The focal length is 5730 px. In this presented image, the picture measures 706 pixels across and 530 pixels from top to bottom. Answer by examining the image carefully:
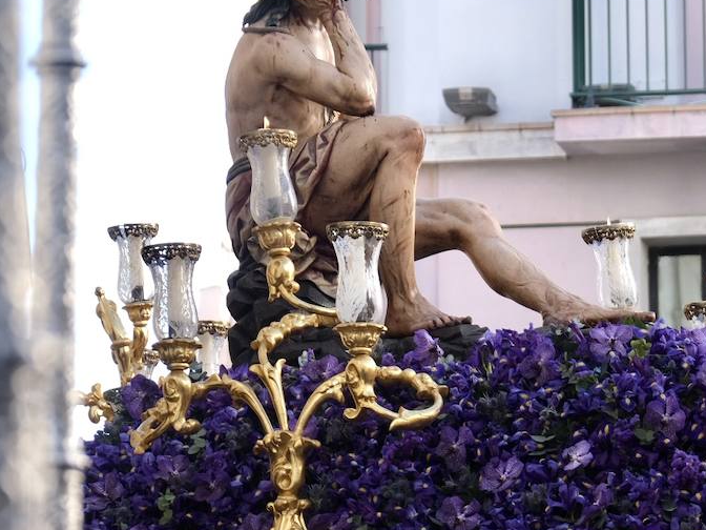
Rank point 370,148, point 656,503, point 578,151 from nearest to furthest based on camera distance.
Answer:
point 656,503 < point 370,148 < point 578,151

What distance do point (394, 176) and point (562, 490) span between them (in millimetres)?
3425

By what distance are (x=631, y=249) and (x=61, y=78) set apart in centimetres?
3127

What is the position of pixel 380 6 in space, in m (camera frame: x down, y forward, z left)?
(-1.84, 40.81, -0.20)

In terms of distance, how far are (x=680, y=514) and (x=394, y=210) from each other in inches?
139

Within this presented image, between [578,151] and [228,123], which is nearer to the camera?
[228,123]

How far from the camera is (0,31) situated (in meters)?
3.37

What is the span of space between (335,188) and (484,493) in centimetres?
321

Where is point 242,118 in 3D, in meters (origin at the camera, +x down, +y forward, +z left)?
(-0.49, 19.12, 0.37)

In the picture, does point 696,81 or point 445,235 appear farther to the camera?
point 696,81

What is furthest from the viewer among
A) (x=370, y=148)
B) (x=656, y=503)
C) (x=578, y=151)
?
(x=578, y=151)

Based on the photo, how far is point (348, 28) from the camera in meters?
19.4

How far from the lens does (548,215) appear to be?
1406 inches

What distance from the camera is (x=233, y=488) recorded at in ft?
53.3

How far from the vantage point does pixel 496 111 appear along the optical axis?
35.8 meters

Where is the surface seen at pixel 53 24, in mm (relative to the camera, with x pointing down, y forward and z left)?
(-153, 3640, 191)

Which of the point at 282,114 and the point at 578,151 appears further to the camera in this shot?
the point at 578,151

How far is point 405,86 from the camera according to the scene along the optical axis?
36973mm

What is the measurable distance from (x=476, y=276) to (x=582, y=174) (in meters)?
1.32

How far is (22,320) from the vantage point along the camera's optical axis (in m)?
3.36

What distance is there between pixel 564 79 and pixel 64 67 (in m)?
32.4

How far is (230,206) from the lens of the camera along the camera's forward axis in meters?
19.4

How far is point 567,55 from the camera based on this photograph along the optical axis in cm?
3598
